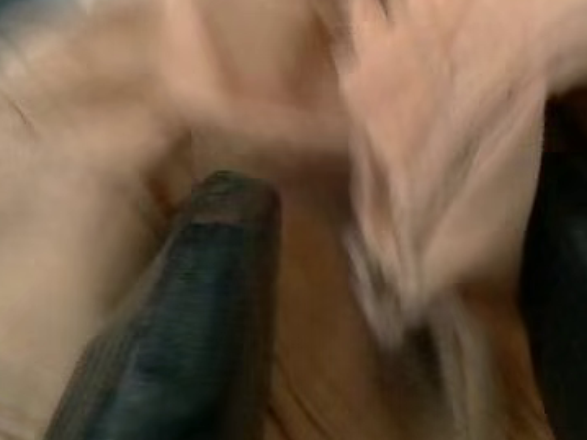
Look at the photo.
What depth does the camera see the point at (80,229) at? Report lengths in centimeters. 9.3 cm
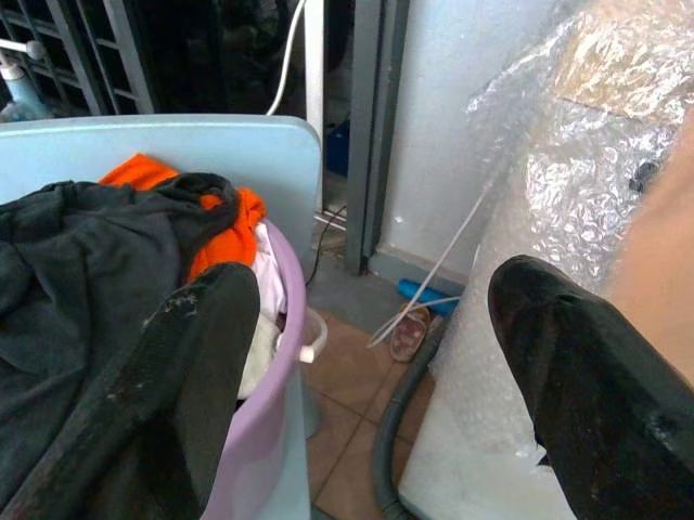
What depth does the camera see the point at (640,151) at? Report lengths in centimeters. 21.1 cm
